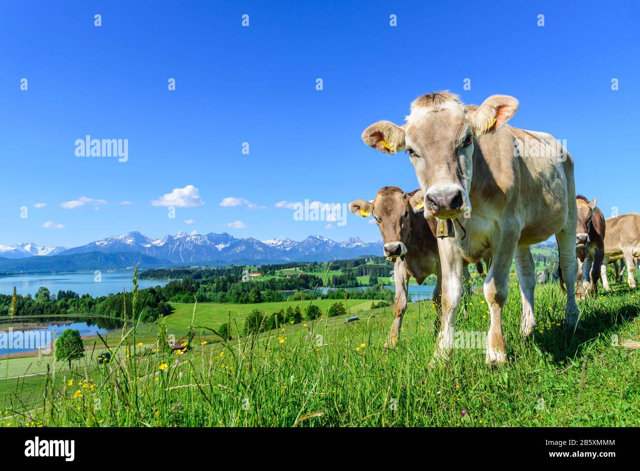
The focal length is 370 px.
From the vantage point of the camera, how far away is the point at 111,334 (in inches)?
149

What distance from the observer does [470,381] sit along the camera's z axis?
3.67m

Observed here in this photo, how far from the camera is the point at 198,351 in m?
4.27

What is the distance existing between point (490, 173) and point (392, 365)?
98.0 inches

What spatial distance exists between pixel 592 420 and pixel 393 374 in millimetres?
1528

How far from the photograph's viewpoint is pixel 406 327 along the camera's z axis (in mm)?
6336

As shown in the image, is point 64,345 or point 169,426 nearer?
point 169,426

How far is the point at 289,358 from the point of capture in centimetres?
370

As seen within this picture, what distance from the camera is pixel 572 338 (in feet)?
15.0

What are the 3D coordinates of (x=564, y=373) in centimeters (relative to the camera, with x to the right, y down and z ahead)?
(251, 142, 382)

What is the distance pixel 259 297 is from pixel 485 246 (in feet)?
234

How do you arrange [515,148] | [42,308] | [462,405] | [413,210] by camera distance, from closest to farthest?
[462,405] < [515,148] < [413,210] < [42,308]

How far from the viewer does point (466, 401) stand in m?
3.28

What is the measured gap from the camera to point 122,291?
2.73 m

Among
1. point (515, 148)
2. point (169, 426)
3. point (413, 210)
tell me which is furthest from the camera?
point (413, 210)

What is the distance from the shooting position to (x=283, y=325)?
417 cm

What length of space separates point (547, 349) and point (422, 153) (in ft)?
9.85

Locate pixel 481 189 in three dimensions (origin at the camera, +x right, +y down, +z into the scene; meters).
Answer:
(1.86, -0.53, 4.29)

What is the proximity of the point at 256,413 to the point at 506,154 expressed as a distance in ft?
13.7

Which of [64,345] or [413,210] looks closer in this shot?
[64,345]

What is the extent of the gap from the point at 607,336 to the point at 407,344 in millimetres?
2411

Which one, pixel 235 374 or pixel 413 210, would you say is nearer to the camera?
pixel 235 374

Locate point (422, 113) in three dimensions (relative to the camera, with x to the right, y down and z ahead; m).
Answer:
(1.10, -1.32, 4.02)
